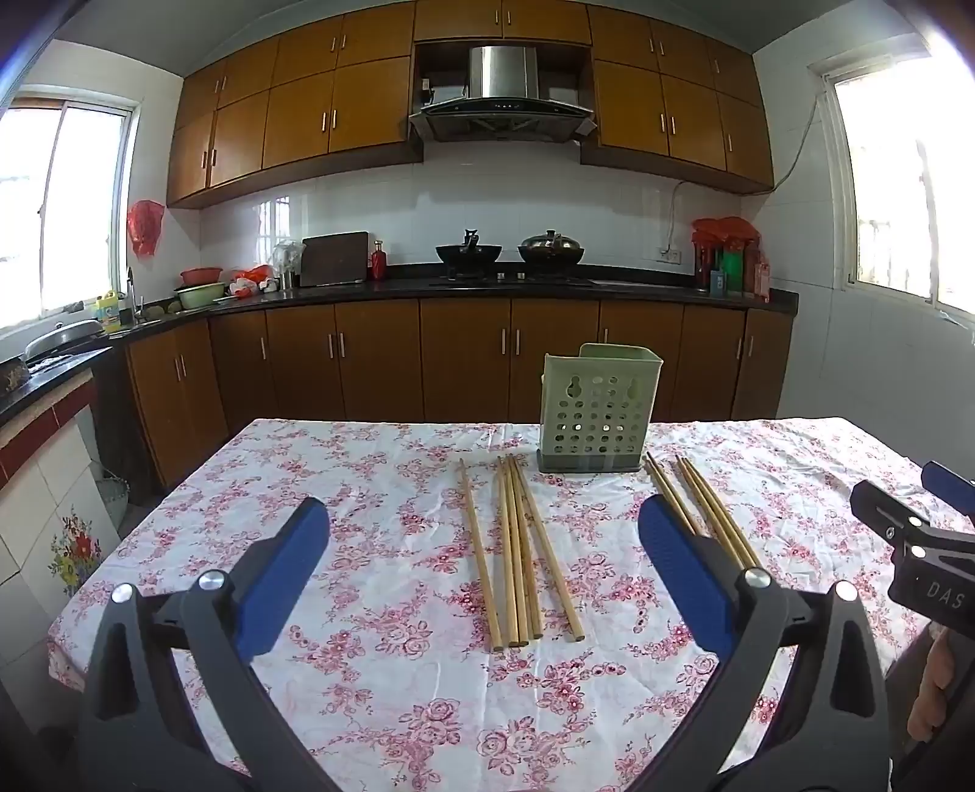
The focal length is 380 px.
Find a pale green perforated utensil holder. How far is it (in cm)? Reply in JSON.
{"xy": [598, 409], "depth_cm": 40.4}
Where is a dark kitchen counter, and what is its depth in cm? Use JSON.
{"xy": [549, 287], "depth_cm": 148.0}
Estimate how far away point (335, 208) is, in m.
1.869
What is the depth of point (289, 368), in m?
1.594
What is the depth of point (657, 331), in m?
1.527
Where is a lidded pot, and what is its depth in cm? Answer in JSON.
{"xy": [550, 248], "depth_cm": 159.3}
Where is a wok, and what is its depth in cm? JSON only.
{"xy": [468, 251], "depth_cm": 155.2}
